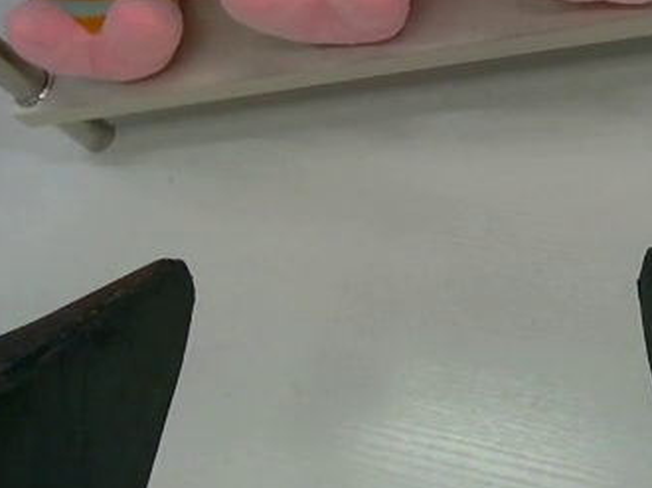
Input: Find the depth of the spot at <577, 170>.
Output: 0.410 m
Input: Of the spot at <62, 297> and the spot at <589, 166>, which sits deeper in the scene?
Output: the spot at <62, 297>
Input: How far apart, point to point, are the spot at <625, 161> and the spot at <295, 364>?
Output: 0.211 m
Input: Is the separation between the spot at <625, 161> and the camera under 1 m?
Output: yes
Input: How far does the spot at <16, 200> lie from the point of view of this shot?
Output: 0.597 m
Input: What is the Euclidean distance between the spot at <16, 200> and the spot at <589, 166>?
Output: 0.409 m
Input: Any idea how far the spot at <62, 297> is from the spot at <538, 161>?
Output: 0.319 m
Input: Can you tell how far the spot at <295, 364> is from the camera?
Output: 0.442 m
